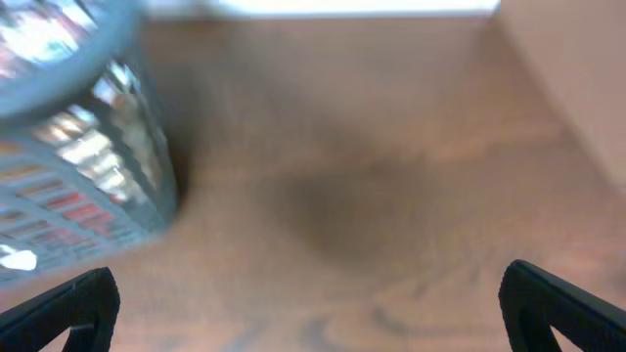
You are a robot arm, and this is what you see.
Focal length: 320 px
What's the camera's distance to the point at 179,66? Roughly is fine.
approx. 0.50 metres
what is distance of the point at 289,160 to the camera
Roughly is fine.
approx. 0.44 metres
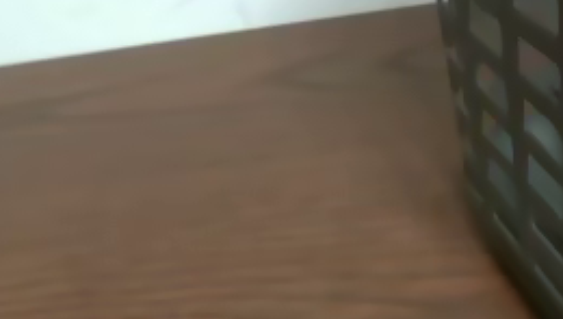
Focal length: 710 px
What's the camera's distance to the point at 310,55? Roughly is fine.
approx. 0.56 metres
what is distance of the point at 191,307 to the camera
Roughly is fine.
approx. 0.35 metres
